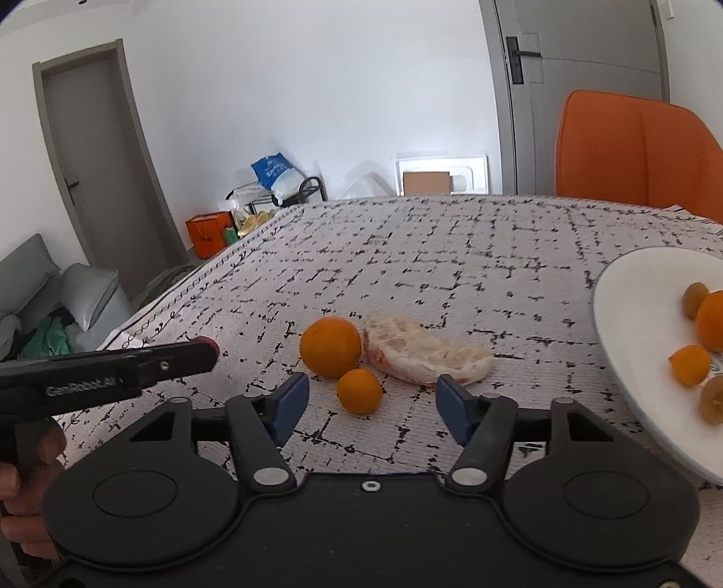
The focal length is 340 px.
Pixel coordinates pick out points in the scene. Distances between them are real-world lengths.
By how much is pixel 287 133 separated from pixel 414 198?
1651 millimetres

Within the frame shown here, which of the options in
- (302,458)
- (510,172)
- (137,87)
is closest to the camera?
(302,458)

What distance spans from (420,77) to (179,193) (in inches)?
78.92

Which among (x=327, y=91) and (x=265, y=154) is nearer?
(x=327, y=91)

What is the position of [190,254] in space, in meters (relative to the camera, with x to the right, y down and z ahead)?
(-1.475, -0.361, 2.457)

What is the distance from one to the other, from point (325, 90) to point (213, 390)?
177.7 cm

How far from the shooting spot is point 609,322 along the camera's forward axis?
15.1cm

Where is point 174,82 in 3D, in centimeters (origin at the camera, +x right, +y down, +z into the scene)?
(-142.0, -155.2, 173.9)

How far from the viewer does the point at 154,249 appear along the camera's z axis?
7.448ft

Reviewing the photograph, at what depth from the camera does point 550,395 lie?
6.33 inches

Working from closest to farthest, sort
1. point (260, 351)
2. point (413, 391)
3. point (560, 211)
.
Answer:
1. point (413, 391)
2. point (260, 351)
3. point (560, 211)

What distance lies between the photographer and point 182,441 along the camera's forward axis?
0.063 m

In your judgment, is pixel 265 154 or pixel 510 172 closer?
pixel 510 172

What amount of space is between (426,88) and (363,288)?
1495mm

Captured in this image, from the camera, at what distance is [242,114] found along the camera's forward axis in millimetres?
1769

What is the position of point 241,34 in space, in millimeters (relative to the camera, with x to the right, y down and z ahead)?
(-774, -1576, 1436)

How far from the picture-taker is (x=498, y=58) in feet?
3.728

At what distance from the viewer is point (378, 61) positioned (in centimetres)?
135.8

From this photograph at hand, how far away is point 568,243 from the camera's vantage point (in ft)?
0.926

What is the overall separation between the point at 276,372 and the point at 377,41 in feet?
5.534

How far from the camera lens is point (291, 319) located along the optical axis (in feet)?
0.852

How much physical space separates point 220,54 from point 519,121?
1797 millimetres

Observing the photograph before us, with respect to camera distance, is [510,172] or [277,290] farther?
[510,172]
